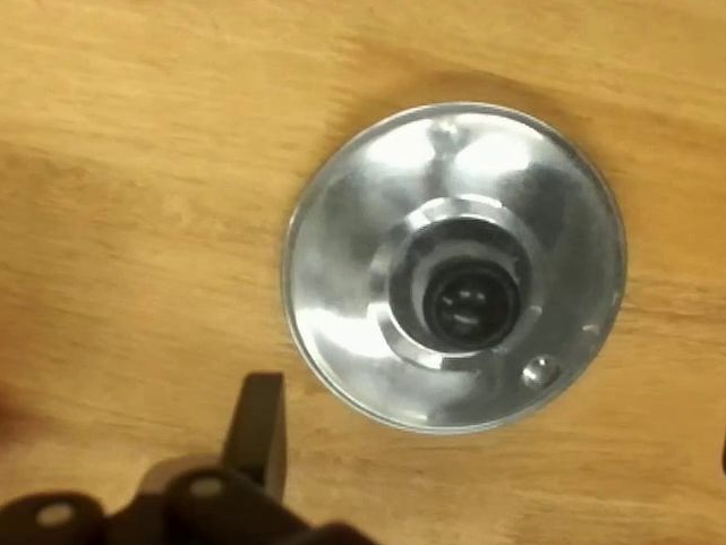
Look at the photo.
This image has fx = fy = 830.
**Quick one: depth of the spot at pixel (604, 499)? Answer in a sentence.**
Its depth is about 0.267 m.

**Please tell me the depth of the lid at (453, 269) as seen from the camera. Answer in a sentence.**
I'd say 0.228 m.

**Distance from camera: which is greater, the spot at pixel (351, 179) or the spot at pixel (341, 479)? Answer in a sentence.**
I'd go with the spot at pixel (341, 479).

